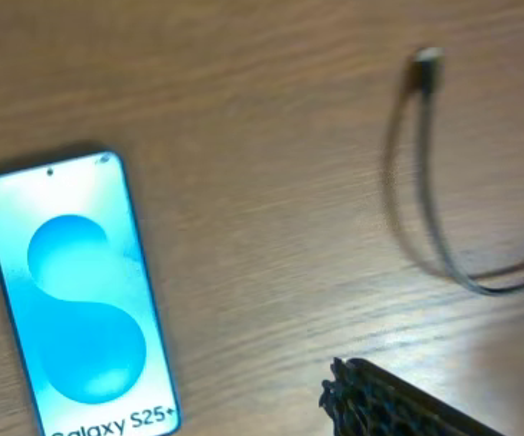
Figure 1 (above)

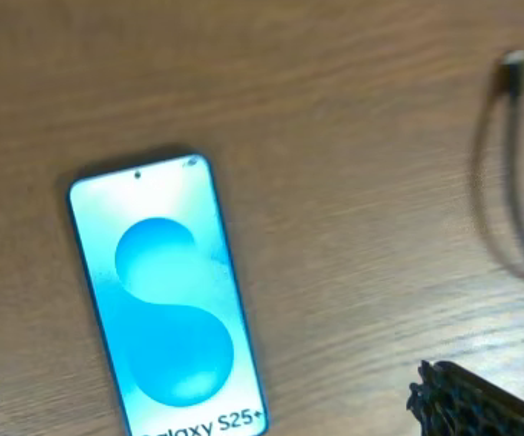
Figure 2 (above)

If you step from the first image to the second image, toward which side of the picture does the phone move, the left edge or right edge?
right edge

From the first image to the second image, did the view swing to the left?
yes

